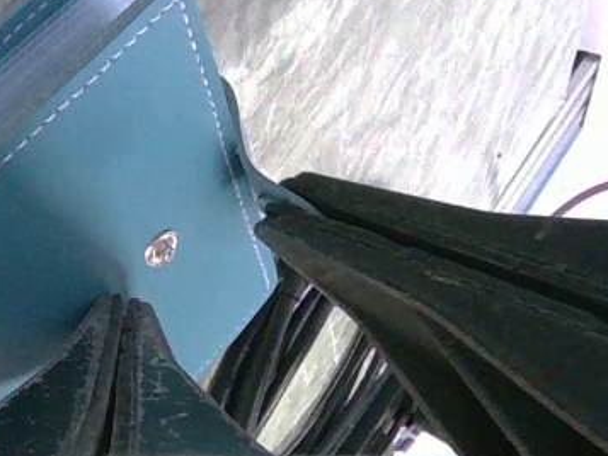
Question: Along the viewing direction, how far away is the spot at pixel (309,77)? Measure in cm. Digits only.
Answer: 22.8

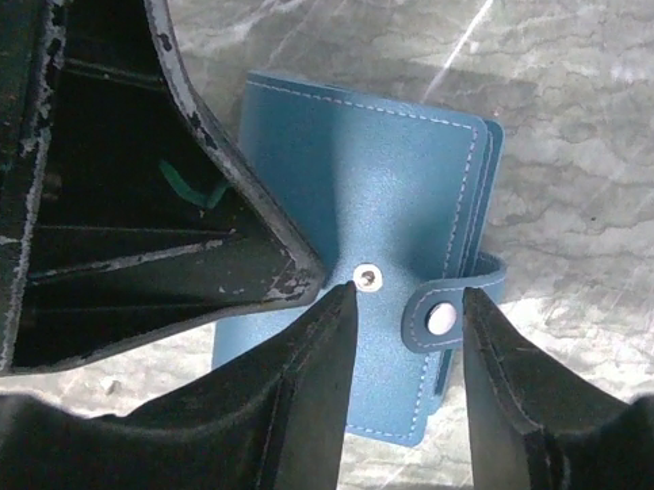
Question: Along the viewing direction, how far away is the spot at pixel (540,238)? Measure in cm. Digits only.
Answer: 18.5

